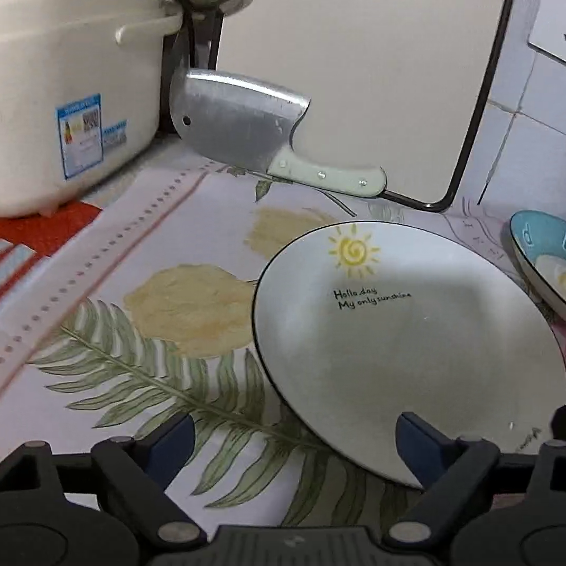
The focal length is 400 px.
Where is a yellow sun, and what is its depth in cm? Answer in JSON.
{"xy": [353, 249], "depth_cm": 27.5}
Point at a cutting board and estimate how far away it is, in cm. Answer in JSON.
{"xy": [397, 80], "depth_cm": 29.8}
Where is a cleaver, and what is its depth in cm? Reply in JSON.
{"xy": [235, 120], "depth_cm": 35.1}
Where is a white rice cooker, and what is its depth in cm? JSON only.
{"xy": [38, 96], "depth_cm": 20.3}
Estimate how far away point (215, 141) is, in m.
0.37
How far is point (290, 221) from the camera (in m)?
0.31
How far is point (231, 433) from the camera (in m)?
0.19
